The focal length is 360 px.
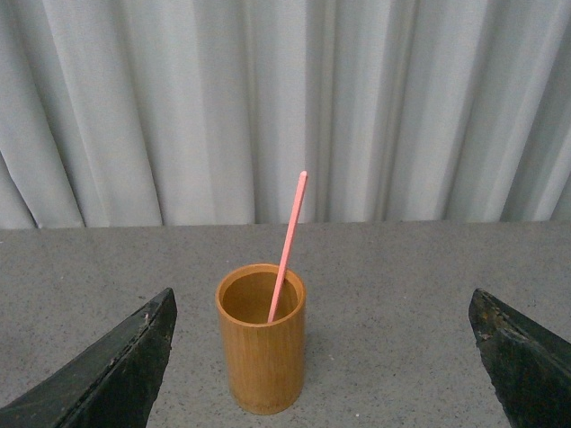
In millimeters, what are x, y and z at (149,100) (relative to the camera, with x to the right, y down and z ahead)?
(-215, -181, 567)

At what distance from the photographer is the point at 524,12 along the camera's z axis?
51.7cm

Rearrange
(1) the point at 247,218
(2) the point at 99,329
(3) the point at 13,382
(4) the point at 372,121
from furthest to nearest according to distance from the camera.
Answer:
(1) the point at 247,218 > (4) the point at 372,121 > (2) the point at 99,329 > (3) the point at 13,382

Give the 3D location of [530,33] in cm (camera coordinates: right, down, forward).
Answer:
(35.8, -26.4, 52.0)

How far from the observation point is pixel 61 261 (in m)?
0.56

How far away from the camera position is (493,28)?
1.777 feet

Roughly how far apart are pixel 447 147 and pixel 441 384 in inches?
15.27

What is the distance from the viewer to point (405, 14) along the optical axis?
0.53m

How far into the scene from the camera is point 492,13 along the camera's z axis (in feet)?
1.67

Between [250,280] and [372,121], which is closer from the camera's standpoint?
[250,280]

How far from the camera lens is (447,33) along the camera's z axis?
0.53 m

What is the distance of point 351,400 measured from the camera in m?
0.36

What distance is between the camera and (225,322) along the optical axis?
0.30 meters

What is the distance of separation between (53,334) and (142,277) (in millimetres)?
130

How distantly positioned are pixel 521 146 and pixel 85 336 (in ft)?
2.33

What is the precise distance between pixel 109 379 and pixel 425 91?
0.62m

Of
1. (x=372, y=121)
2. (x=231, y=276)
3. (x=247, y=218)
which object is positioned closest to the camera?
(x=231, y=276)

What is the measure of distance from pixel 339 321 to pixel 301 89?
0.34 meters

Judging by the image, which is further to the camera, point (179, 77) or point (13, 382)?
point (179, 77)

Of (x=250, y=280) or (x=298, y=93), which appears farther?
(x=298, y=93)

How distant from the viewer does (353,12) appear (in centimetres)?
52.2

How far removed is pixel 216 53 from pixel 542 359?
1.734 ft

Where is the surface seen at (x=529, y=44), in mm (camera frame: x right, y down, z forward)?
(360, -251, 525)
